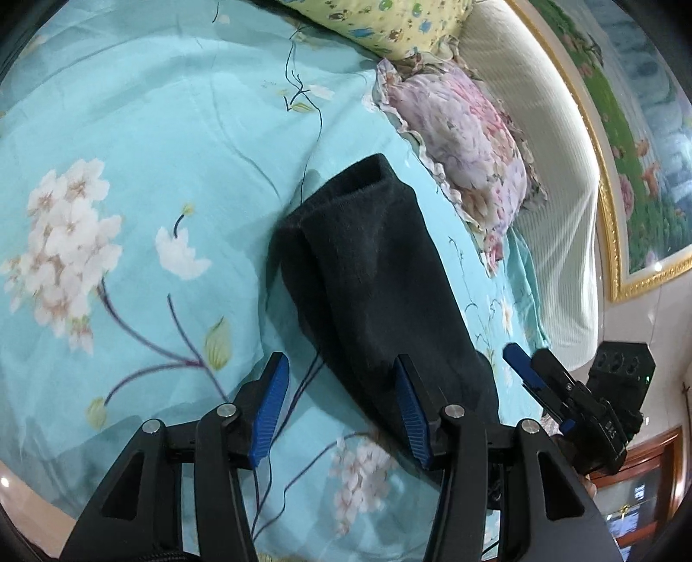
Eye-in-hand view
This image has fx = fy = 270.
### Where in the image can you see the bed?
(143, 113)

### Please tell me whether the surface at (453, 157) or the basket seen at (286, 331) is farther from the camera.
not in this picture

